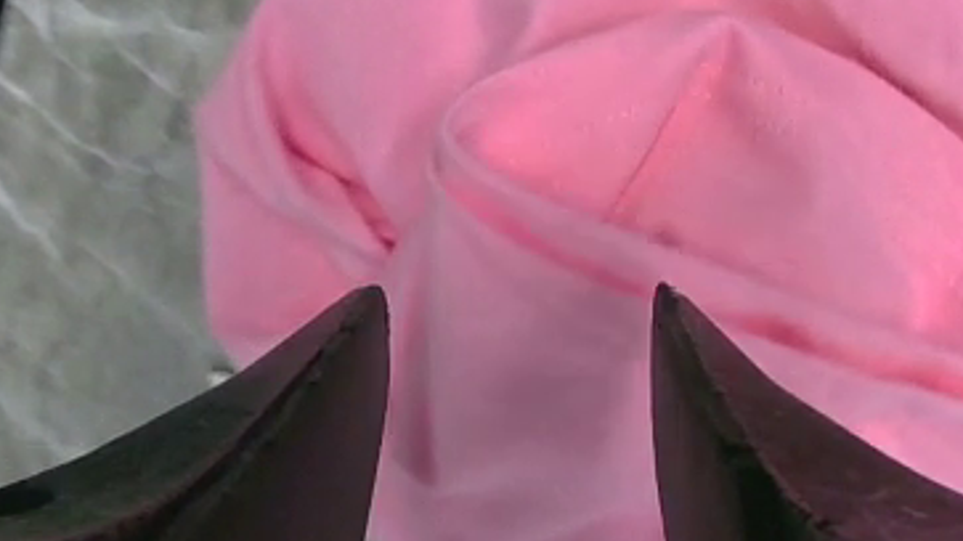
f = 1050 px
The left/right displacement of the pink cloth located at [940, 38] relative to the tool tip is 74 millimeters to the right.
Only counting the approach direction, the pink cloth is forward of the fingertip plane by 58 millimeters.
